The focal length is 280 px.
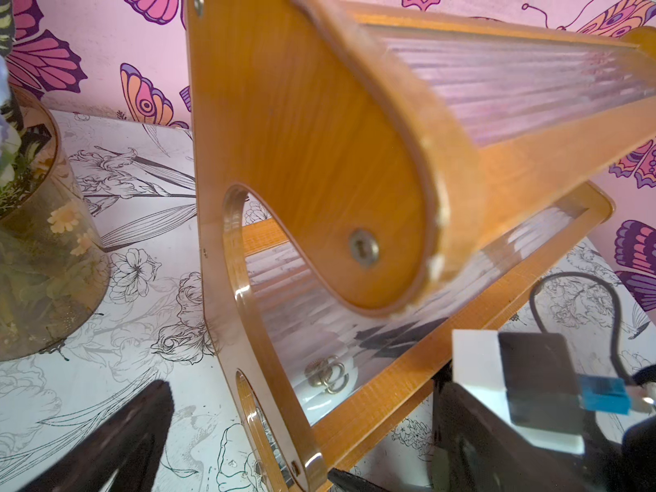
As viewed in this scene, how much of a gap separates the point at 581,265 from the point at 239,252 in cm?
74.0

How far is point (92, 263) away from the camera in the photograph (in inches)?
9.86

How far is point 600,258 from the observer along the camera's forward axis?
65.5 cm

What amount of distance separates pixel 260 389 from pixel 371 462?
0.656 feet

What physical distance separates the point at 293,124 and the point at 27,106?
261mm

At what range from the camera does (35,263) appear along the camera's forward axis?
0.592 feet

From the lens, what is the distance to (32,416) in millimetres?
219

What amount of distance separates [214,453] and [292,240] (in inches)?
10.49

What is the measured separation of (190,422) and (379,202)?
11.73 inches

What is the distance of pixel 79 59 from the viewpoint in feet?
1.137

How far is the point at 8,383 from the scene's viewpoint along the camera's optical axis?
0.223 m

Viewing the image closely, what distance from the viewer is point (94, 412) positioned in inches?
9.26

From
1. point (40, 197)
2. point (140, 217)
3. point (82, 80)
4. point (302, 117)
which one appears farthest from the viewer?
point (82, 80)

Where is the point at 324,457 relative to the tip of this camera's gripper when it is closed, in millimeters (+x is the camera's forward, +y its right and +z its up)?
(50, 5, -55)

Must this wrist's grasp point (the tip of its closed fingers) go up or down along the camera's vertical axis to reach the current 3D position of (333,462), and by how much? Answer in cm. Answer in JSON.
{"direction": "down", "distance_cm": 5.9}

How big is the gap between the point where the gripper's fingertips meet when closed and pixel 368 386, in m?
0.101

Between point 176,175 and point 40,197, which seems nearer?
point 40,197

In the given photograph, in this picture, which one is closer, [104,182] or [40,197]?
[40,197]

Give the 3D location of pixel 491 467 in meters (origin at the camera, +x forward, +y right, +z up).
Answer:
(0.085, 0.047, -0.060)

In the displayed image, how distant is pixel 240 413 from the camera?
0.257 meters

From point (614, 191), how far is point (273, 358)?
34.77 inches

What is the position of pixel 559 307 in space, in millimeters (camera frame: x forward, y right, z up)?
(521, 406, -101)

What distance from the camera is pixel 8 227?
14.9cm

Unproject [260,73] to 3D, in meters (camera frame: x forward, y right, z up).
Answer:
(0.071, -0.018, 0.043)

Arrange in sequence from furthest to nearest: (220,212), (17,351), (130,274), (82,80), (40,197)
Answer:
(82,80), (130,274), (17,351), (40,197), (220,212)

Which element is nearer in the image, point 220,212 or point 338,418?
point 220,212

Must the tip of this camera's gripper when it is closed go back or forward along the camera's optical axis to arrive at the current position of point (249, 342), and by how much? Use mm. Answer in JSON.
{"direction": "forward", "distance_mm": 57}
